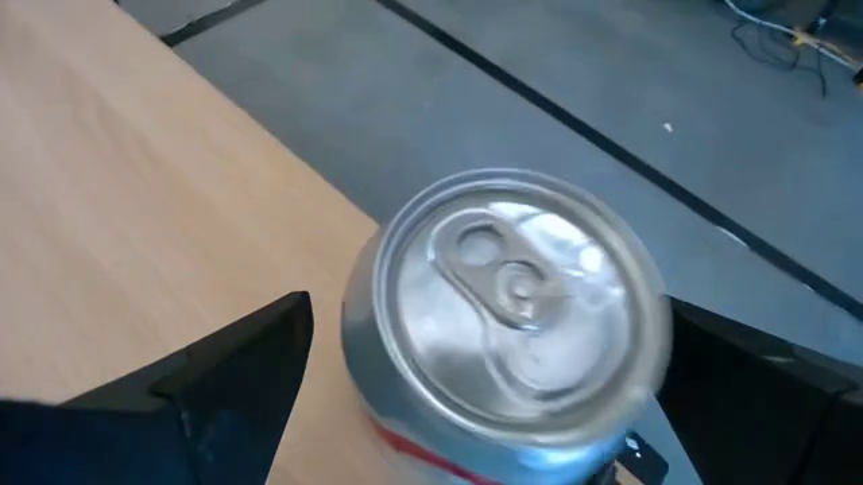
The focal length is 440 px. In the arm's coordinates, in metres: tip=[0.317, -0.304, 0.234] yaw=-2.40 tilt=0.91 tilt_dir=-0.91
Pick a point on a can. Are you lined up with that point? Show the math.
Can: pixel (507, 324)
Going straight down, the gripper lands at: (471, 313)
Error right in the picture ≈ 0.001 m
Error up in the picture ≈ -0.012 m
Picture right, in the arm's axes = (cos(yaw), sin(yaw)) = (cos(-2.40), sin(-2.40)) = (-0.737, -0.675)
Picture up, in the arm's axes = (-sin(yaw), cos(yaw)) = (0.675, -0.737)
Move = error right × picture right + error up × picture up = 0.001 × (-0.737, -0.675) + (-0.012) × (0.675, -0.737) = (-0.009, 0.008) m
Target = tip + move = (0.317, -0.304) + (-0.009, 0.008) = (0.308, -0.296) m
Distance to move = √((-0.009)² + 0.008²) = 0.012 m
Lined up (within 0.02 m)? 0.012 < 0.02, so yes
